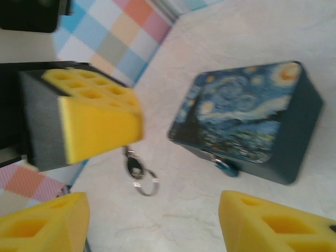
How wide does the tin located at <246, 116> measure? No need to be exact. Write numbers in words. Answer: eighteen centimetres
Checking: how far is the padlock located at <223, 166> from my camera right now? No need to be exact. Write numbers in words. Answer: thirty-one centimetres
Work out how far the tin located at <246, 116> is from the camera's viewpoint. No need to be exact. Write numbers in words. Answer: twenty-seven centimetres
Using depth, how far is the padlock located at <223, 166> from the tin located at <246, 116>? No need to be exact. Write numbers in words. Answer: eight centimetres
